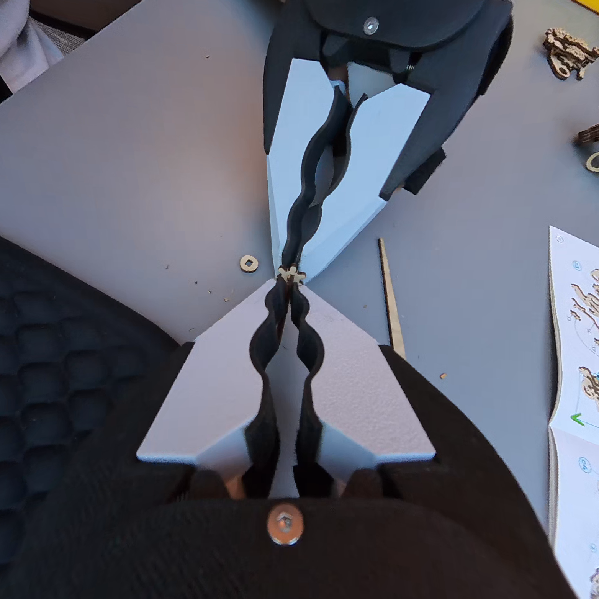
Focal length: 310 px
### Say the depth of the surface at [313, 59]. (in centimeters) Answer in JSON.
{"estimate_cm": 13.7}

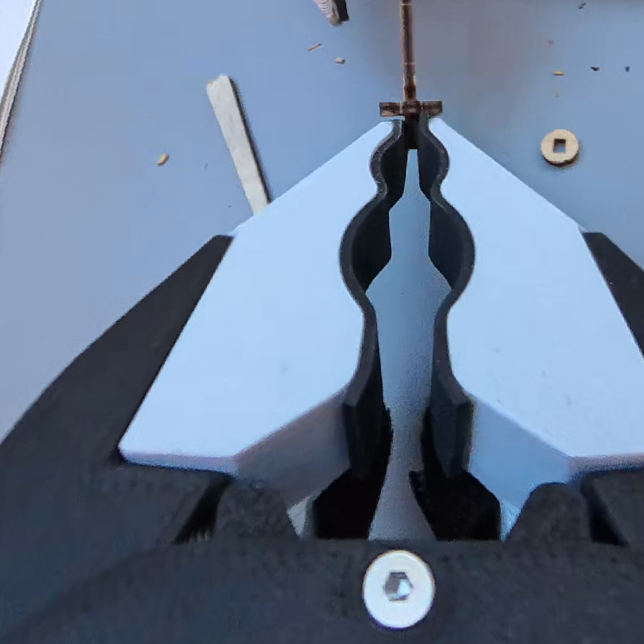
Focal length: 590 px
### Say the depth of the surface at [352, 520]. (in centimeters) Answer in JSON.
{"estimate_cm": 15.7}

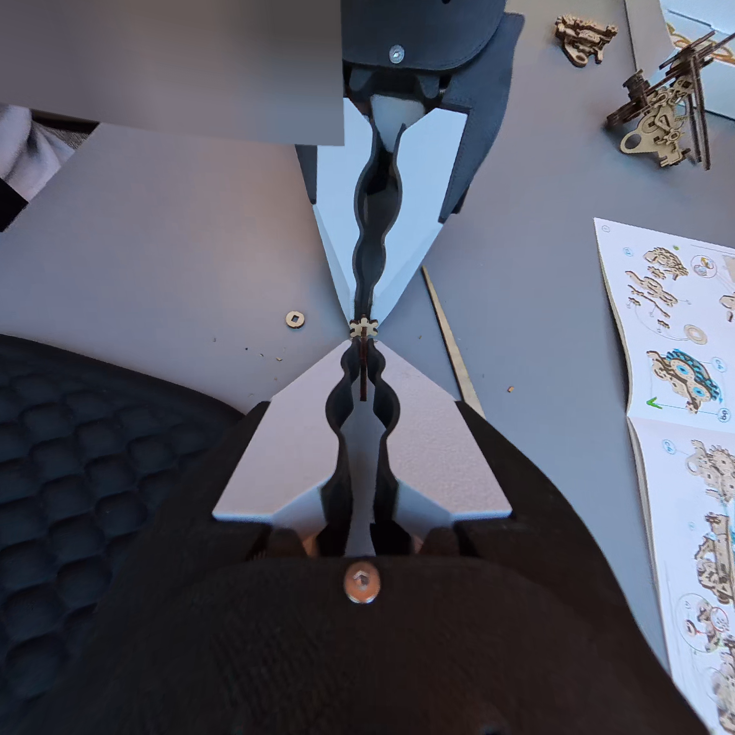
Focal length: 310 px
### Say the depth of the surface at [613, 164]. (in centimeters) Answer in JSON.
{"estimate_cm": 25.8}

